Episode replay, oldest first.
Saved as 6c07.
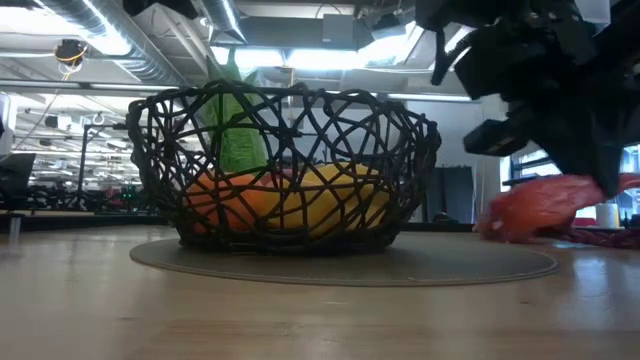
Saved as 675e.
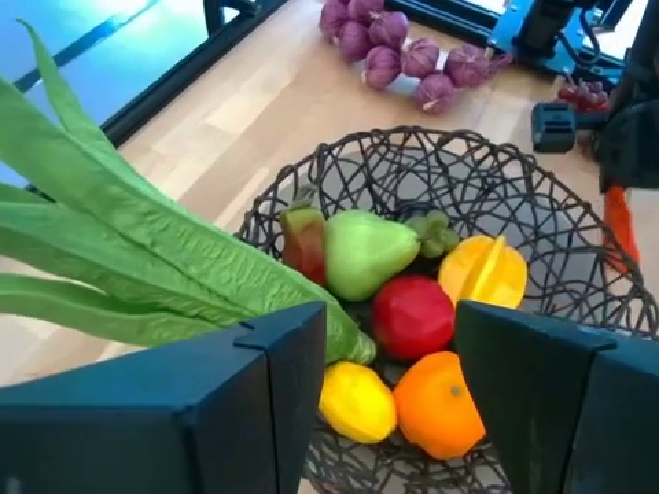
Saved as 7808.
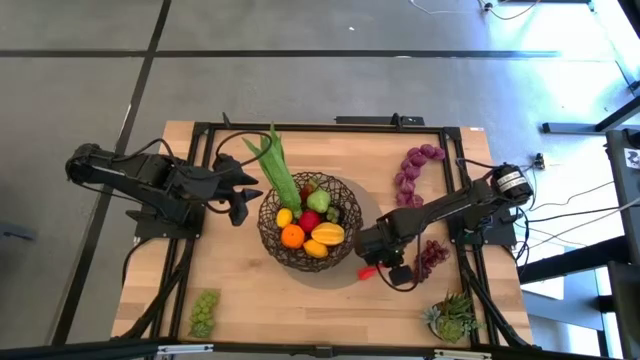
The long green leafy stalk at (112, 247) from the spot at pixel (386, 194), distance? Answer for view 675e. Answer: 324 millimeters
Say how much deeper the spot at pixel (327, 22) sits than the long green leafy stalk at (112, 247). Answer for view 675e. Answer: 431 millimeters
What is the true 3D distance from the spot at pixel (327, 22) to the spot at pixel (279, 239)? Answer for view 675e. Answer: 377 millimeters
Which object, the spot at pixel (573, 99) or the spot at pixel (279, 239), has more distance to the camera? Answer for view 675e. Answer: the spot at pixel (573, 99)
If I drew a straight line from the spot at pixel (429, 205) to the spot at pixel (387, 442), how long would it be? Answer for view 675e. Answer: 222 millimeters
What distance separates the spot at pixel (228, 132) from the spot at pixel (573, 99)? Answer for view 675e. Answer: 443 millimeters
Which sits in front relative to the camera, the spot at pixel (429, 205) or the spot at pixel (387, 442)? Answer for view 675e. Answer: the spot at pixel (387, 442)
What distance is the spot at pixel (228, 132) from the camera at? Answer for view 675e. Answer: 521 millimeters
